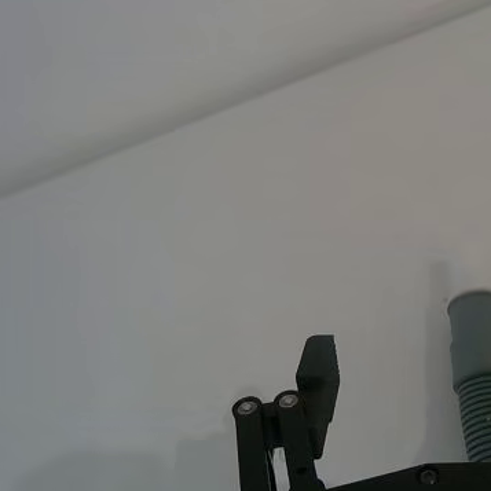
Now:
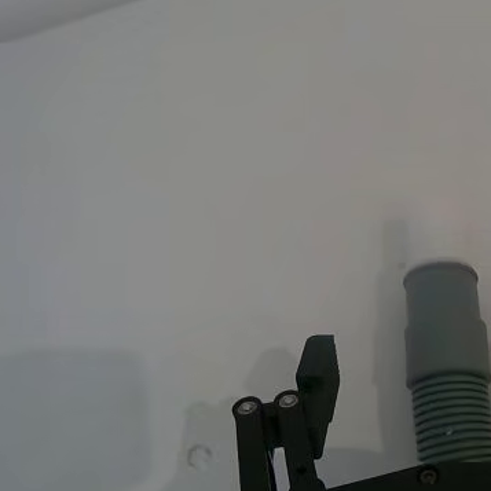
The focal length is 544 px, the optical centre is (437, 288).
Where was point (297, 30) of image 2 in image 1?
[350, 121]
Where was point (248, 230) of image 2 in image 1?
[320, 277]
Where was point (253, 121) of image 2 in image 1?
[320, 193]
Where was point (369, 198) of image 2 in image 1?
[415, 248]
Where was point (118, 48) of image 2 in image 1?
[211, 144]
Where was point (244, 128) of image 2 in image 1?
[312, 199]
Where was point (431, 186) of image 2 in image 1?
[464, 236]
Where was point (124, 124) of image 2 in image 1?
[219, 201]
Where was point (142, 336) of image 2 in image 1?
[240, 363]
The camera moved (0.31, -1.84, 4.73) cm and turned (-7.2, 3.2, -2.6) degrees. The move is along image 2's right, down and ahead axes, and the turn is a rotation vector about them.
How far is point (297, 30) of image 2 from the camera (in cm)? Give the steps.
Same point in image 1: (350, 121)
Lens distortion: small
With the camera's turn undone = (350, 121) rotated by (7.2, -3.2, 2.6) degrees = (323, 36)
Parallax in x = 323 − 297 = 26 px
Pixels from centre = 323 − 437 = -114 px
Depth = (focal length × move right − pixels from centre × move ahead) / parallax = (544 × 0.31 − (-114) × 4.73) / 26 = (168.64 − (-539.22)) / 26 = 707.86 / 26 = 27.2 cm
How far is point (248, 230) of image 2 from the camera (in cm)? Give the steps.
Same point in image 1: (320, 277)
Lens distortion: small
With the camera's turn undone = (320, 277) rotated by (7.2, -3.2, 2.6) degrees = (288, 201)
Parallax in x = 288 − 248 = 40 px
Pixels from centre = 288 − 437 = -149 px
Depth = (focal length × move right − pixels from centre × move ahead) / parallax = (544 × 0.31 − (-149) × 4.73) / 40 = (168.64 − (-704.77)) / 40 = 873.41 / 40 = 21.8 cm
